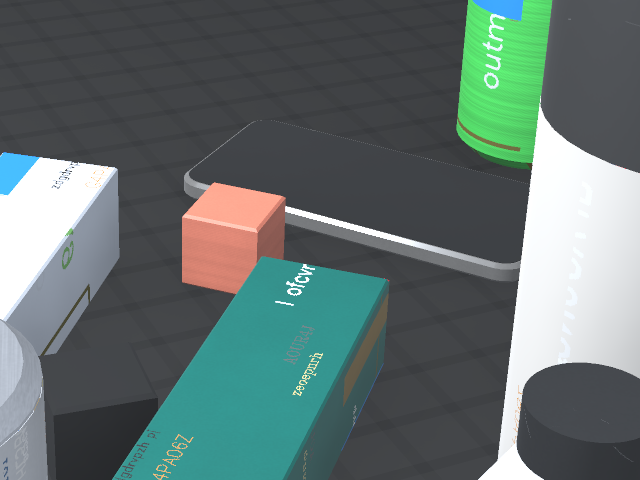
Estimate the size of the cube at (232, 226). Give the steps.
True span: about 4.0 cm
Edges: (230, 293), (234, 187)
Span in the image = sqrt((234 - 230)^2 + (293 - 187)^2) = 106 px
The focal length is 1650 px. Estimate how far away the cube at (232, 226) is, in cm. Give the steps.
Distance from the camera = focal length * true span / span in the image = 1650 * 4.0 / 106 = 62.3 cm
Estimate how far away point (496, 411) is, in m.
0.55
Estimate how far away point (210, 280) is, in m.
0.60
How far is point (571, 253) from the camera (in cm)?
39.0
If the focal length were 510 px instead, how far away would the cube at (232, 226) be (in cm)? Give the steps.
Distance from the camera = focal length * true span / span in the image = 510 * 4.0 / 106 = 19.2 cm
